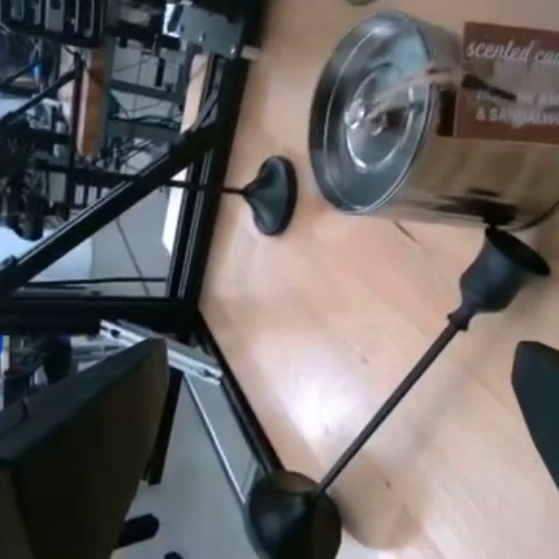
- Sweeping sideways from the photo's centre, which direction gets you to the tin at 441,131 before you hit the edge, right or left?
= right
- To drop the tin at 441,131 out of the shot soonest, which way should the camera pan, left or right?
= left
